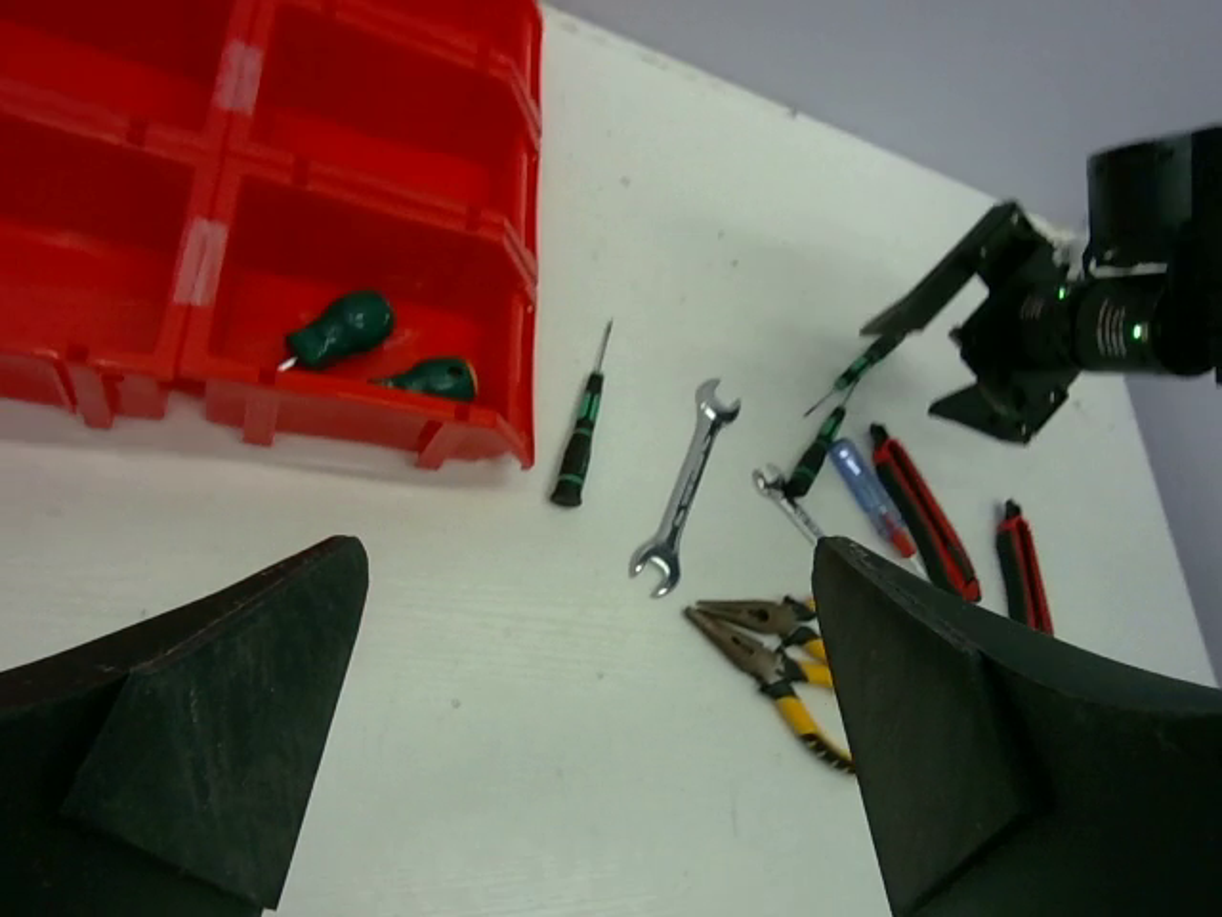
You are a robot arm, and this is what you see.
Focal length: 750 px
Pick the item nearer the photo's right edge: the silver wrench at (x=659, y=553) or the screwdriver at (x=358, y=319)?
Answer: the silver wrench
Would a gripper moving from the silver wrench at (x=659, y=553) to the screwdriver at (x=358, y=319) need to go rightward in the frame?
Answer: no
